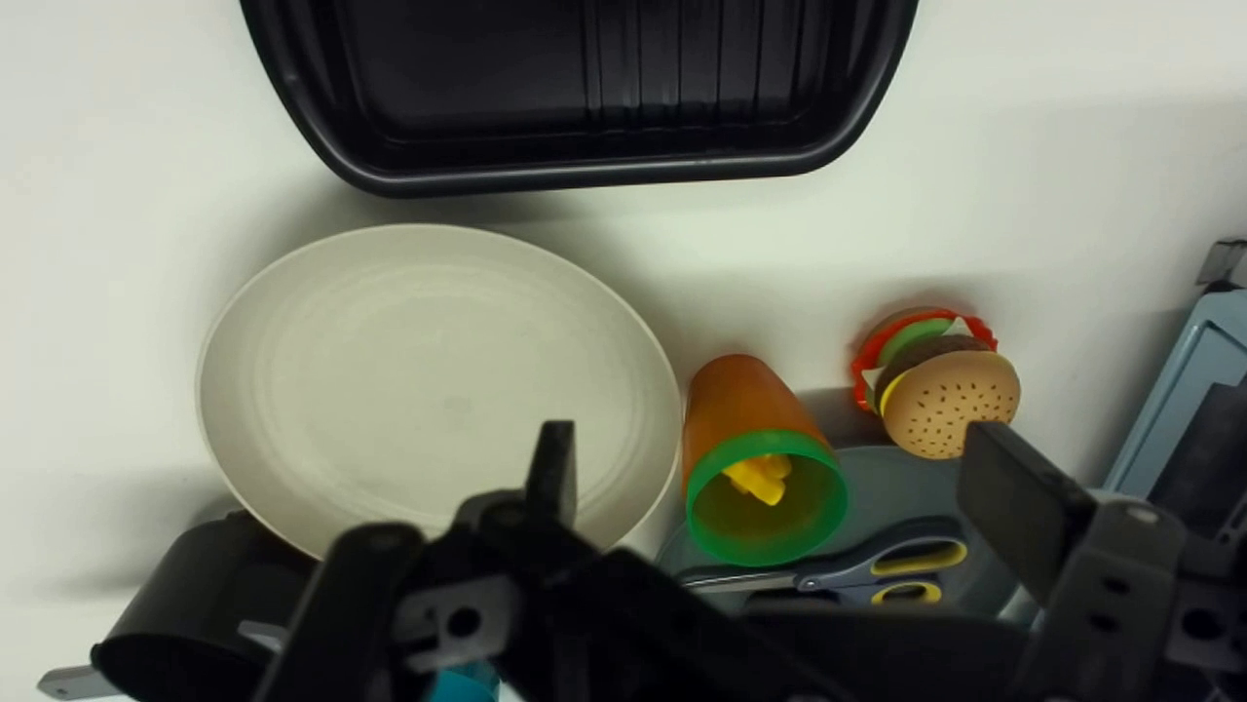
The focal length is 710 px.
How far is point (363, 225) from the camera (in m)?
0.35
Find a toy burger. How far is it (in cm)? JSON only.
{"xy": [941, 389], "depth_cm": 35.1}
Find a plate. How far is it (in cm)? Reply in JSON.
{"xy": [430, 370], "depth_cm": 39.2}
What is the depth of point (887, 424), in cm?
37.4
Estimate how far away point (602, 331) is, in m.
0.38
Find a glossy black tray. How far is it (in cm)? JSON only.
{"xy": [585, 88], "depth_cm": 31.4}
